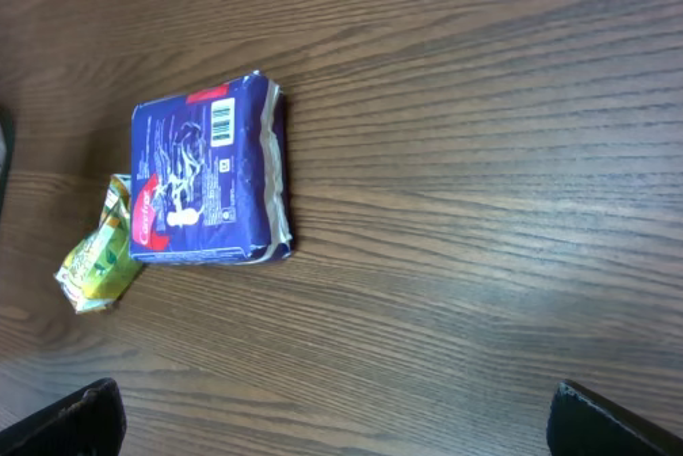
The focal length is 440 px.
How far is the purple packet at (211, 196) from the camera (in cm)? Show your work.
Actual size ≈ 12.2 cm
Opposite edges: (211, 88), (211, 262)
Apparent size = 262 - 88 = 174 px
Distance from the camera = focal length · actual size / apparent size = 440 · 12.2 / 174 = 30.9 cm
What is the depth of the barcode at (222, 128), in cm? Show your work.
Actual size ≈ 3.2 cm
Opposite edges: (222, 101), (222, 145)
Apparent size = 145 - 101 = 44 px
Distance from the camera = focal length · actual size / apparent size = 440 · 3.2 / 44 = 32.0 cm
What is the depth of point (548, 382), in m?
0.252
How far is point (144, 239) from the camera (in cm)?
33.3
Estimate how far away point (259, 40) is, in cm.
36.6
